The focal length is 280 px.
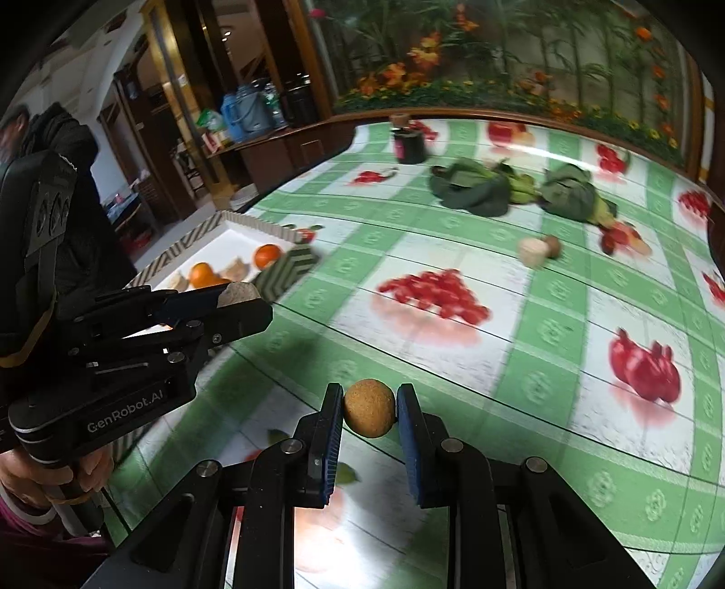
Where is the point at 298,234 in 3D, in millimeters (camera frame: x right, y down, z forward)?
(-65, -87, 262)

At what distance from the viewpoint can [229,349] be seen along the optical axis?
23.0cm

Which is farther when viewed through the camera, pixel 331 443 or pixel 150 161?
pixel 150 161

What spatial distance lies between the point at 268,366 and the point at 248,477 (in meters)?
0.147

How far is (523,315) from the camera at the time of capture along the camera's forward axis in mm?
191

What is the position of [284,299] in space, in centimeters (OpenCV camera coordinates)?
(-7.6, -2.1, 25.8)

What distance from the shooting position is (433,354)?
188 millimetres

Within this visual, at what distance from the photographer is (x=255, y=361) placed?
0.709 ft

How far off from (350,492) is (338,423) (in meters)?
0.074

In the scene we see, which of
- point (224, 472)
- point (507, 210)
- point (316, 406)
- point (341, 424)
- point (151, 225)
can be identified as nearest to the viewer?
point (224, 472)

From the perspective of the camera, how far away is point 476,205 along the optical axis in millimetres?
292

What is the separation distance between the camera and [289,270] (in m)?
0.258

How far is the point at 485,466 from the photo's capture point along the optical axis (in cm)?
6.6

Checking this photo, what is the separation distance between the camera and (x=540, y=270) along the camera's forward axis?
21.5 centimetres

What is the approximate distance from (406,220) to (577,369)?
236 mm

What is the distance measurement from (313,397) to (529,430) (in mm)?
143

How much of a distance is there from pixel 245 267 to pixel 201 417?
0.608 feet

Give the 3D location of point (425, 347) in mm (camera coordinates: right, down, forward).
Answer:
(43, 18, 193)

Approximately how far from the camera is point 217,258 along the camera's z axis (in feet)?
1.109

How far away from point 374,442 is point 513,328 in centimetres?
12.8

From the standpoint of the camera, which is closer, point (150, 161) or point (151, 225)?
point (150, 161)

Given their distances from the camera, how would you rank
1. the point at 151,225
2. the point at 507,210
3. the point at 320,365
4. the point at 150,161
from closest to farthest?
the point at 320,365
the point at 507,210
the point at 150,161
the point at 151,225
